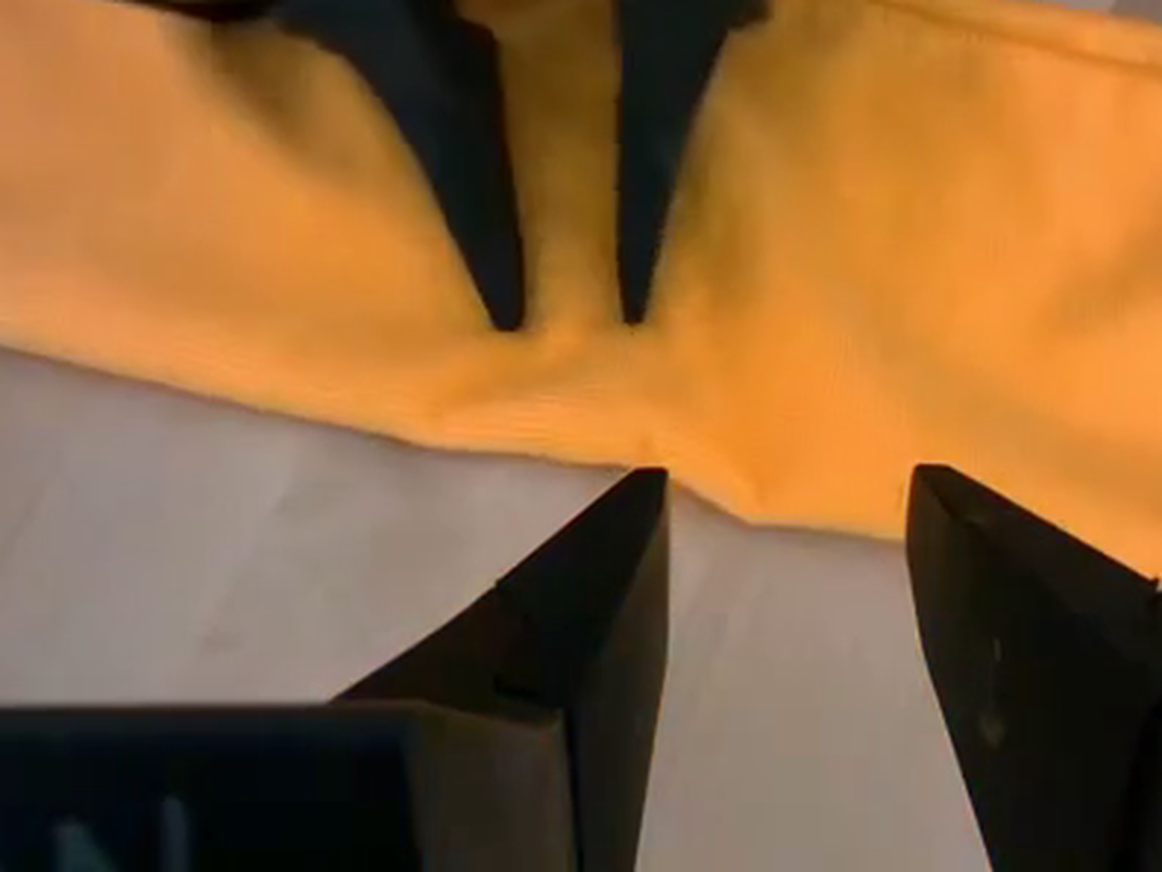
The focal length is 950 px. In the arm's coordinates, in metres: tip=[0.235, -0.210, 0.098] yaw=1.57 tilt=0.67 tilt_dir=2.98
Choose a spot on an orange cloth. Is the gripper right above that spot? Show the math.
Orange cloth: at (1063, 236)
Spot straight below the gripper: (680, 584)
Offset right in the picture ≈ 0.094 m
Offset up in the picture ≈ 0.084 m
Picture right, in the arm's axes = (cos(yaw), sin(yaw)) = (cos(1.57), sin(1.57)) = (0.001, 1.000)
Picture up, in the arm's axes = (-sin(yaw), cos(yaw)) = (-1.000, 0.001)
Move = offset right × picture right + offset up × picture up = 0.094 × (0.001, 1.000) + 0.084 × (-1.000, 0.001) = (-0.084, 0.094) m
Goal = tip + move = (0.235, -0.210) + (-0.084, 0.094) = (0.151, -0.116) m
Distance to move = √((-0.084)² + 0.094²) = 0.126 m
Lined up (within 0.02 m)? 0.126 ≥ 0.02, so no
